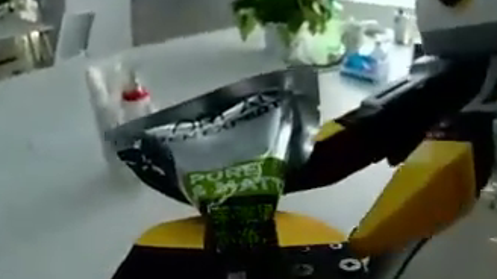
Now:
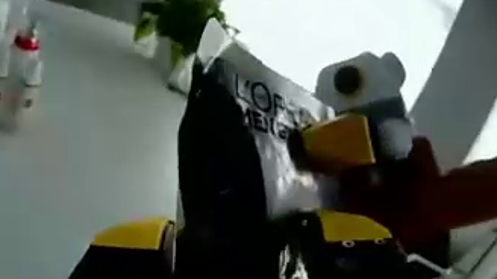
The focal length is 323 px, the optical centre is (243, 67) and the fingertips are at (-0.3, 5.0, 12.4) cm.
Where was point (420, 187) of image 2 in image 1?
out of view
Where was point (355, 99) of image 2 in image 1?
[466, 12]
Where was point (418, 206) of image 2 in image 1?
out of view
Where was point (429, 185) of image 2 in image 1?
out of view
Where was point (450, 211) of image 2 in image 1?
out of view
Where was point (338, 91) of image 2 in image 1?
[442, 3]
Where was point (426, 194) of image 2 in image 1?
out of view
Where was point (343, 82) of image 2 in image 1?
out of view
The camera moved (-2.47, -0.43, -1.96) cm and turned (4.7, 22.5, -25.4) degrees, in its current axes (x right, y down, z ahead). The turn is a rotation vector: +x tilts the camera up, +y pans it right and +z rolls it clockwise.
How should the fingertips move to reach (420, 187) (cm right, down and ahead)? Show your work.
In image 1: out of view, so can't triangulate
Estimated depth ≈ 21.4 cm
Right of the camera ≈ 14.0 cm
Down from the camera ≈ 9.5 cm
From the fingertips = (right, down, depth) − fingertips = (14.0, 9.5, 21.4) − (-0.3, 5.0, 12.4) = (14.3, 4.5, 9.0) cm
Would closing now pinch that exact spot? no
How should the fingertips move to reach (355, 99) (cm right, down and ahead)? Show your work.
In image 1: (466, 12)
Lens distortion: too large to triangulate
Estimated depth ≈ 24.2 cm
Right of the camera ≈ 8.8 cm
Down from the camera ≈ 2.5 cm
From the fingertips = (right, down, depth) − fingertips = (8.8, 2.5, 24.2) − (-0.3, 5.0, 12.4) = (9.1, -2.5, 11.8) cm
Would closing now pinch that exact spot? no
